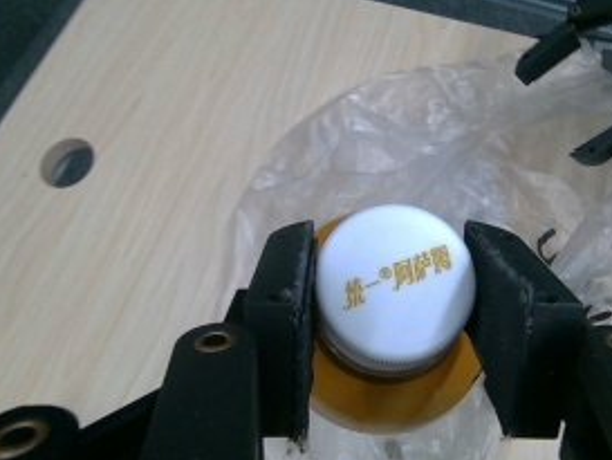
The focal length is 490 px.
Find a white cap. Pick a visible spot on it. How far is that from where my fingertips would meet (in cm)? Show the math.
Where the fingertips would meet: at (391, 259), depth ≈ 11.2 cm
White cap: at (395, 283), depth ≈ 9.0 cm
Forward = object depth − fingertip depth = 9.0 − 11.2 = -2.2 cm
Right of the fingertips ≈ -0.1 cm
Down from the fingertips ≈ 0.3 cm
Straight-line distance = √(forward² + right² + down²) = √((-2.2)² + (-0.1)² + 0.3²) = 2.2 cm
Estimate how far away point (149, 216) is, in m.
0.406
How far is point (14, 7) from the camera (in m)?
1.403
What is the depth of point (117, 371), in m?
0.363
